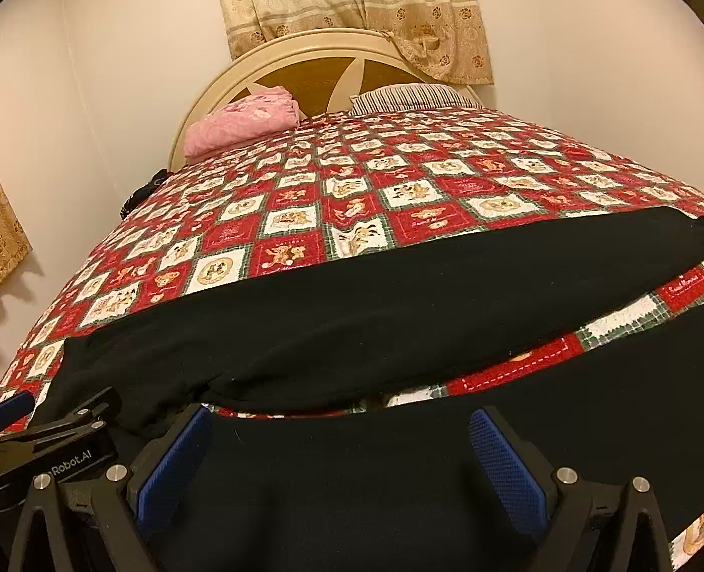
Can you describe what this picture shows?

A robot gripper with blue pads is in front of a bed with a red and white patterned cover, with a black garment spread out on it and pink and striped items near the wooden headboard.

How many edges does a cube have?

A cube has 12 edges.

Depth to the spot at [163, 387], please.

207 mm

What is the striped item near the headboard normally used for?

Resting your head on.

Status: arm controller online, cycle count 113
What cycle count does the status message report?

The reported cycle count is 113.

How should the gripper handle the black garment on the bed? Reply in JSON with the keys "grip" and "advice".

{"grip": "gentle pinch at an edge", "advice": "Lift slowly and avoid catching the bed cover underneath."}

